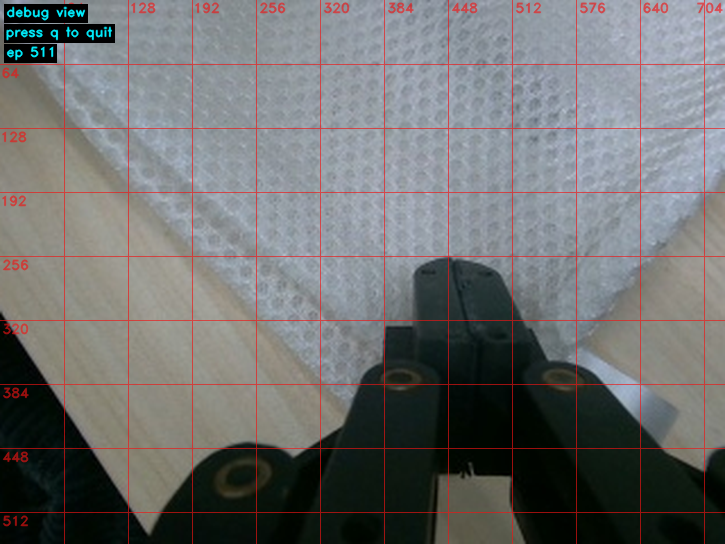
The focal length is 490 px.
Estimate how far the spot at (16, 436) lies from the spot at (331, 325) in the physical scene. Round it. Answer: ~4 inches
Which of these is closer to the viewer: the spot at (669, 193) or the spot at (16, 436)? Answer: The spot at (669, 193) is the nearer one.
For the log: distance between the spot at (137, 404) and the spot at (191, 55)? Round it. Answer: Close to 3 inches.
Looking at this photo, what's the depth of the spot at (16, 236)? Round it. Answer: Around 5 inches.
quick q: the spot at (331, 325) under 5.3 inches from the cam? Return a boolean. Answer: true
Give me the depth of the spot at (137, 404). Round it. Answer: About 5 inches from the camera.
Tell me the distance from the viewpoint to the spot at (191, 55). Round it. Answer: It's roughly 5 inches from the lens.
